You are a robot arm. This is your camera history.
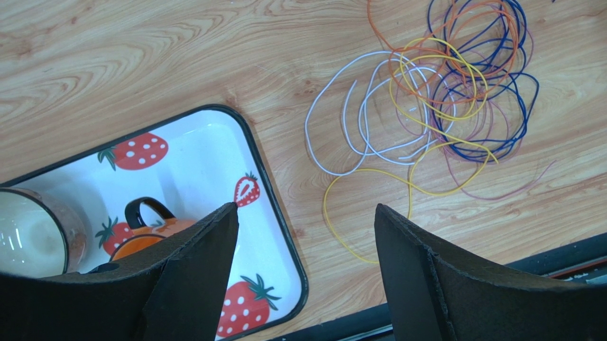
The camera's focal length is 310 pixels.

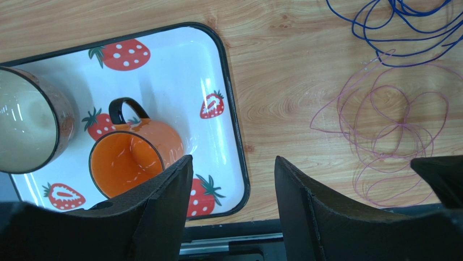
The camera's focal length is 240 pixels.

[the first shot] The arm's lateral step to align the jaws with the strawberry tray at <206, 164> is twelve centimetres left.
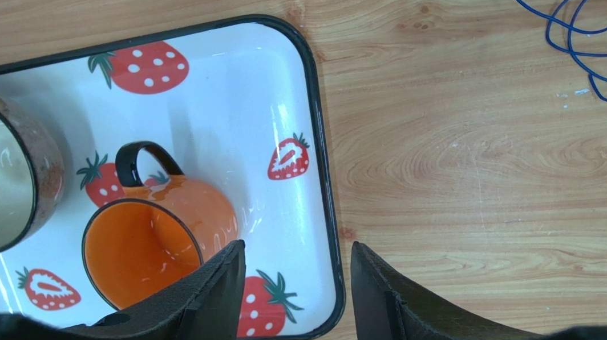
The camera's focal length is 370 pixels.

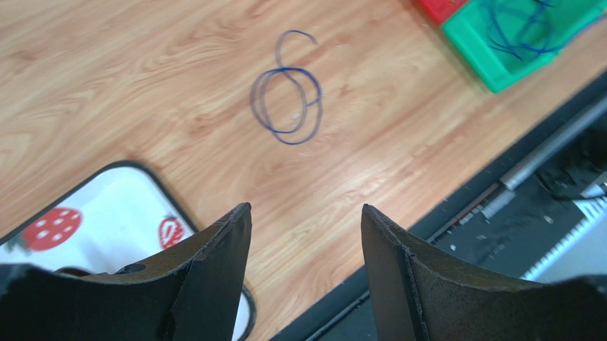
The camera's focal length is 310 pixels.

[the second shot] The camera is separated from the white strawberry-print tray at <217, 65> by thirty centimetres.
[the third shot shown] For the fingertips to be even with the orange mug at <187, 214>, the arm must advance seven centimetres.
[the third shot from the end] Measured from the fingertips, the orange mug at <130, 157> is twenty-three centimetres away.
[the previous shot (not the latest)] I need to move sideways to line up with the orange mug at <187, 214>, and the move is seven centimetres left.
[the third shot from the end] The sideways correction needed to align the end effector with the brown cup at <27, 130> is twenty-nine centimetres left.
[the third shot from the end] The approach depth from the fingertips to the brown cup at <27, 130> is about thirteen centimetres.
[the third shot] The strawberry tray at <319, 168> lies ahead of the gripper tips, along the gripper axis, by thirteen centimetres.
